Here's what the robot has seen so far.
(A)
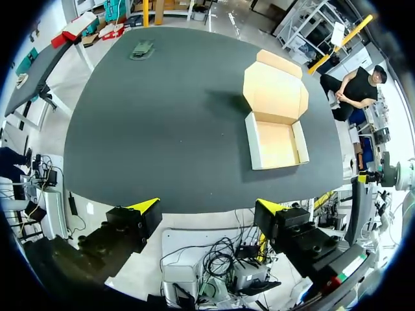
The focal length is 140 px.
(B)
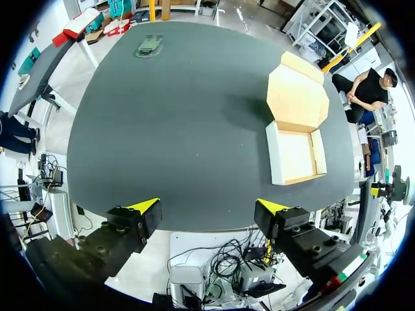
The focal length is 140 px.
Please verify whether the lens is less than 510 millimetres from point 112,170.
yes

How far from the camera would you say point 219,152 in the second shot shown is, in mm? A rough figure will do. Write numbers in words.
two hundred eighty-five millimetres

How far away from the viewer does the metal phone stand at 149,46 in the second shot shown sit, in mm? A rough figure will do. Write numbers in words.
two hundred eighty-seven millimetres

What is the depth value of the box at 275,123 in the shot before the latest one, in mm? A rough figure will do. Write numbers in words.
three hundred eighty-three millimetres

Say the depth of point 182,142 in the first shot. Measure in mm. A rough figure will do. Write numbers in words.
three hundred six millimetres

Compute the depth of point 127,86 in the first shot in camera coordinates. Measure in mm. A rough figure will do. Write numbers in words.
three hundred three millimetres

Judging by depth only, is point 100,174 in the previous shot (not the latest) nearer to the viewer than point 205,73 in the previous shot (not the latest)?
yes

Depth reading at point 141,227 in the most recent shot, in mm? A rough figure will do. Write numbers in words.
seventy-one millimetres

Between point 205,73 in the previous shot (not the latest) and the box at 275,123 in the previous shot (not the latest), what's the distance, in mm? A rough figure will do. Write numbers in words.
two hundred sixty-five millimetres

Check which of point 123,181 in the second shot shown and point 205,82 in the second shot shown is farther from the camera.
point 205,82 in the second shot shown

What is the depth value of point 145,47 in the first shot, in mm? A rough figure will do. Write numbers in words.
three hundred twenty-five millimetres

